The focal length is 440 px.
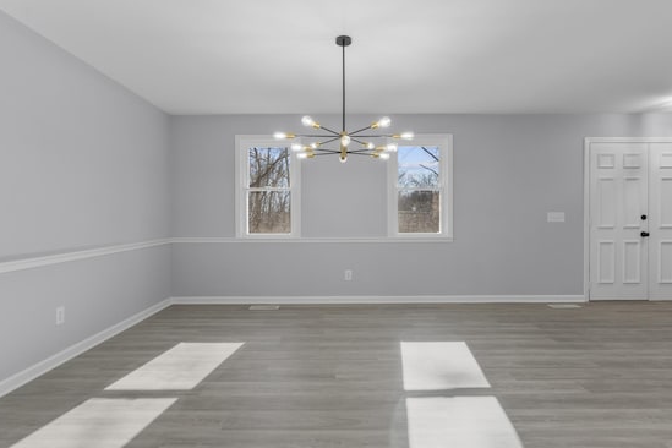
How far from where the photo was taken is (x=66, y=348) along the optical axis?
3571 millimetres

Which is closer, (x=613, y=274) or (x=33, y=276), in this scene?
(x=33, y=276)

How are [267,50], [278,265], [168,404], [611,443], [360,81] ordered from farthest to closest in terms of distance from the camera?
[278,265]
[360,81]
[267,50]
[168,404]
[611,443]

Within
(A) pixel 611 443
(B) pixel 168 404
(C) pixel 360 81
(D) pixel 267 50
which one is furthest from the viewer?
(C) pixel 360 81

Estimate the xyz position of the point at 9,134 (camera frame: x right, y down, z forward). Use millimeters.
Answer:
(-2190, -604, 2935)

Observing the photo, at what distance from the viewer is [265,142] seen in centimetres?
585

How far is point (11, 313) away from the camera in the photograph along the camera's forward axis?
117 inches

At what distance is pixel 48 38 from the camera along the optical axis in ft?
10.8

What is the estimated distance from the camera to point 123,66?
155 inches

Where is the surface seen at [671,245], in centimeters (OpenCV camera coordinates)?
(448, 28, 580)

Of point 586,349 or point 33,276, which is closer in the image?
point 33,276

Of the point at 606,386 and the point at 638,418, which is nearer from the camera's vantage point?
the point at 638,418

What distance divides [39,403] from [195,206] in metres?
3.37

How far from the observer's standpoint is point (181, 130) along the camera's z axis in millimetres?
5815

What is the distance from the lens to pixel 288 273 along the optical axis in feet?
19.2

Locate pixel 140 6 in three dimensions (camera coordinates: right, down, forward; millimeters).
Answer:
(-1250, -1388, 2782)

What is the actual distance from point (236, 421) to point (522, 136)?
504cm

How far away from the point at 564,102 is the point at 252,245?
4.28 metres

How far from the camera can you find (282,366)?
3442 millimetres

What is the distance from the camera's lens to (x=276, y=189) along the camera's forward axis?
5.90 metres

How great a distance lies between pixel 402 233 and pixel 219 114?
290cm

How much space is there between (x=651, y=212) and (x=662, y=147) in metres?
0.88

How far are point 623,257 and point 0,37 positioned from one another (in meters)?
6.94
